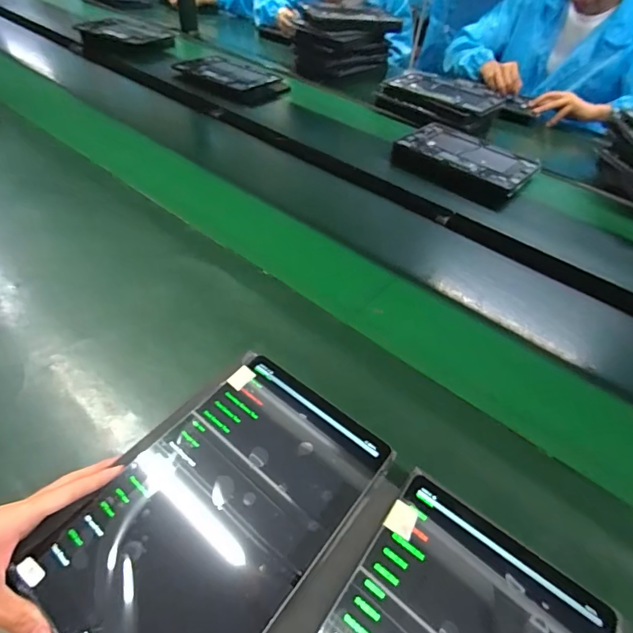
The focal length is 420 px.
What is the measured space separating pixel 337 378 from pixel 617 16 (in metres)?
1.204

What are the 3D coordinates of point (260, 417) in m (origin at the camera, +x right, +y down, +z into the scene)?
(-0.052, 0.094, 0.387)

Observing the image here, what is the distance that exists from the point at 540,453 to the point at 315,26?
112.2 centimetres

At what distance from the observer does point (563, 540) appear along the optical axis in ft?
1.176

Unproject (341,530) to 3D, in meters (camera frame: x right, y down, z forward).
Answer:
(0.020, 0.168, 0.326)

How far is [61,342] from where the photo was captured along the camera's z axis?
0.473m

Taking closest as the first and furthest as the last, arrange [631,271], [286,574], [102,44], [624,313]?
[286,574] < [624,313] < [631,271] < [102,44]

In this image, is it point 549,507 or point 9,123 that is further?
point 9,123

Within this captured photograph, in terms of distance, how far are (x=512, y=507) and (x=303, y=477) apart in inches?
7.61

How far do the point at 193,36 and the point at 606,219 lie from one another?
4.144 ft

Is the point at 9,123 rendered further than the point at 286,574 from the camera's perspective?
Yes

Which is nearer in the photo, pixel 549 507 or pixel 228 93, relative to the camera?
pixel 549 507

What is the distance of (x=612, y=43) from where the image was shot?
105.6 cm

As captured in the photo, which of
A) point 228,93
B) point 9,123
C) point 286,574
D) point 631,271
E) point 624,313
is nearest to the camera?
point 286,574

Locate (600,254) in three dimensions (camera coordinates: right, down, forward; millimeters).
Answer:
(489, -106, 717)

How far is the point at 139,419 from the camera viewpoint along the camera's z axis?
1.387 feet

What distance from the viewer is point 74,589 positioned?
0.291 meters

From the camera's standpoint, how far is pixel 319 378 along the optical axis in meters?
0.470

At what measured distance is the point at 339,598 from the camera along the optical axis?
297 mm

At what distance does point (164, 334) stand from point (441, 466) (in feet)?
1.110

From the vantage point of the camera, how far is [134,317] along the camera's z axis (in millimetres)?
505

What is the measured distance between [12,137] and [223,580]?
833 millimetres

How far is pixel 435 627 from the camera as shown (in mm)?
286
